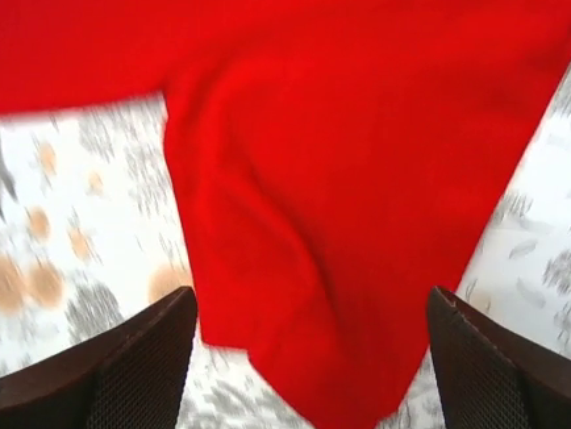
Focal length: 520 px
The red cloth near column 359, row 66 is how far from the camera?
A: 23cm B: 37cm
A: 23cm
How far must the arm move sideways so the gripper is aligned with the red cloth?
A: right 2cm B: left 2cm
A: right 2cm
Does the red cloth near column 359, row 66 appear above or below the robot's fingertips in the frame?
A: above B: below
A: above
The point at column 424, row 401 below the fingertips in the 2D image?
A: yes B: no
A: yes
